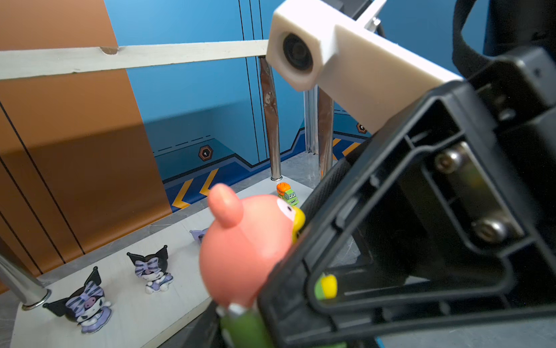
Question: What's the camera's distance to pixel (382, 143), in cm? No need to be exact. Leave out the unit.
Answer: 7

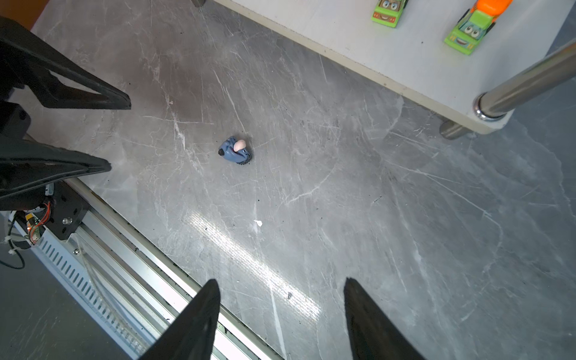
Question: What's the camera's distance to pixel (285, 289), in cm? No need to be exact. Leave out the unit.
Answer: 28

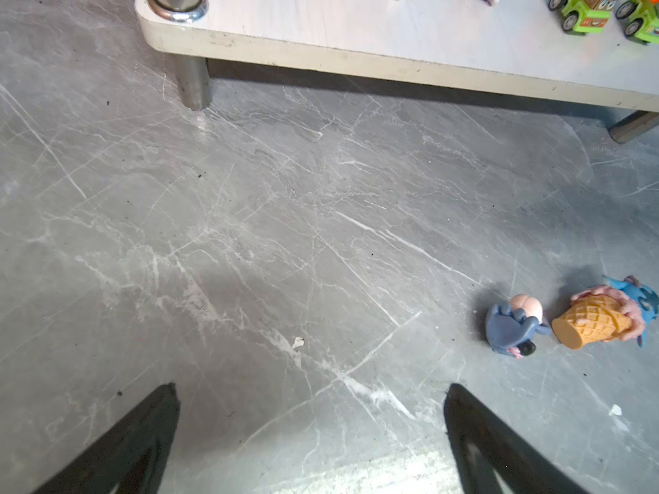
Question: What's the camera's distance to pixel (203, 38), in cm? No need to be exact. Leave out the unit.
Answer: 15

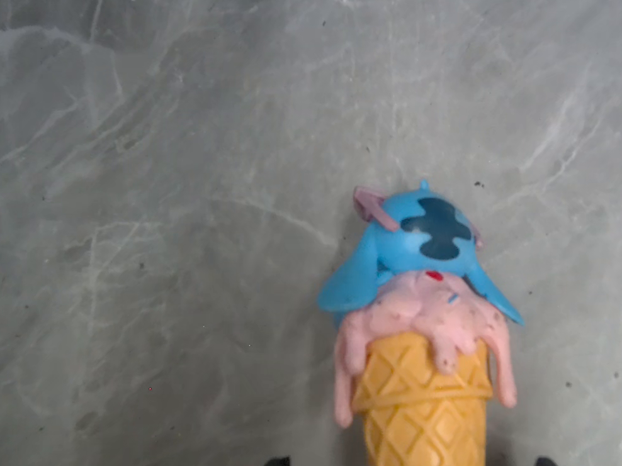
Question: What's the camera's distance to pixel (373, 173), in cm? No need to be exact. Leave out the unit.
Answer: 13

